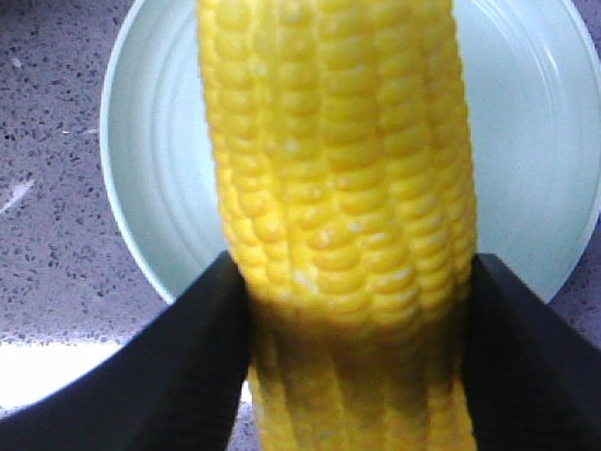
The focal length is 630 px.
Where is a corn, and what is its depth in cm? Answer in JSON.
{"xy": [338, 114], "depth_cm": 9.1}
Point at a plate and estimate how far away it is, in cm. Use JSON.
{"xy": [534, 79], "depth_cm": 26.4}
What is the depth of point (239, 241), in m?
0.105
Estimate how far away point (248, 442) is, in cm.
24.9
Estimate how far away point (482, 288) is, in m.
0.103
